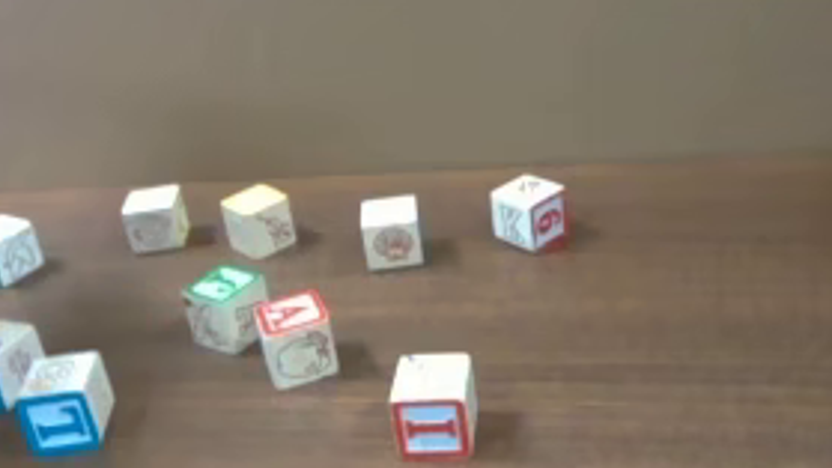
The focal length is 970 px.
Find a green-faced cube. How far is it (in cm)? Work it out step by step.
Position in the image: (225, 293)
Edge pixels: (213, 346), (232, 265)
Size in the image = √((232 - 213)² + (346 - 265)²) = 83 px
Actual size ≈ 4.0 cm
Depth = focal length · actual size / size in the image = 970 · 4.0 / 83 = 46.7 cm
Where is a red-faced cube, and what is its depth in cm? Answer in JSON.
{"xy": [529, 201], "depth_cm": 51.9}
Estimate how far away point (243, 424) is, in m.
0.416
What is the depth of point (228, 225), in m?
0.560
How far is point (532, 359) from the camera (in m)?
0.440
